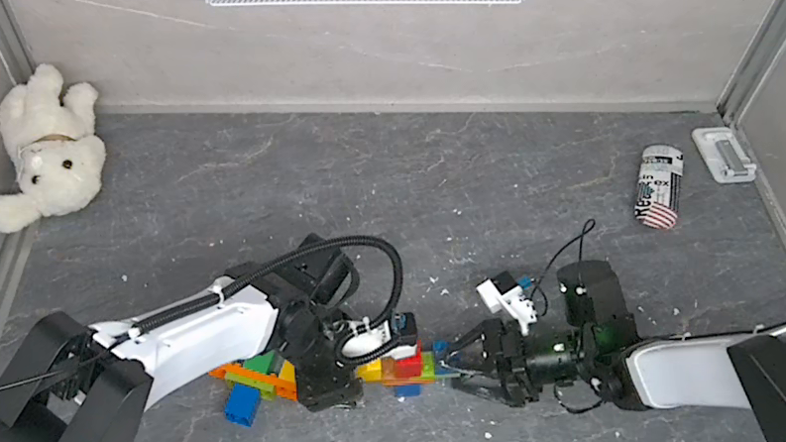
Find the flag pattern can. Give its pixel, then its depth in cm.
(660, 164), 111.2 cm
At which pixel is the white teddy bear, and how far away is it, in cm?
(49, 132), 109.3 cm
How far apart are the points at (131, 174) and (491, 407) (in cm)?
64.9
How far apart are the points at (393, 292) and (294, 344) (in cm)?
12.6
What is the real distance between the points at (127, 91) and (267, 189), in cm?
32.3
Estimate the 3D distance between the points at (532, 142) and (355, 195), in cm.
31.2
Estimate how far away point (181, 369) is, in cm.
54.6
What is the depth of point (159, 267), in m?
1.04
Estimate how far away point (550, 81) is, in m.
1.23
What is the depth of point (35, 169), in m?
1.04
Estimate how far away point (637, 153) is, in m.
1.16
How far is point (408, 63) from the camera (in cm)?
119.9
